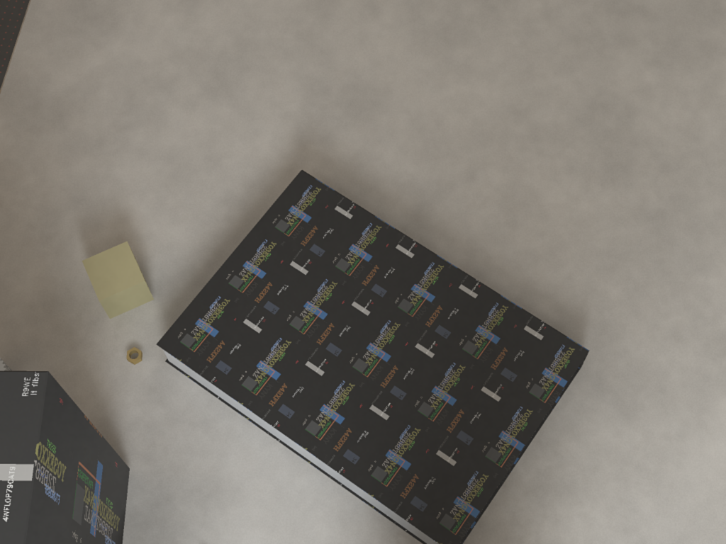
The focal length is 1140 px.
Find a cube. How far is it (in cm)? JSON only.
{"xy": [118, 280], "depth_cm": 76.0}
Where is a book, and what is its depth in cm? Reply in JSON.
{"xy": [374, 360], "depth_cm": 73.3}
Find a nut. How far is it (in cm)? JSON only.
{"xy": [132, 351], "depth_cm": 77.1}
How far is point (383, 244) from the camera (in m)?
0.766
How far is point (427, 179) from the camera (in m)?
0.824
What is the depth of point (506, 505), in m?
0.728
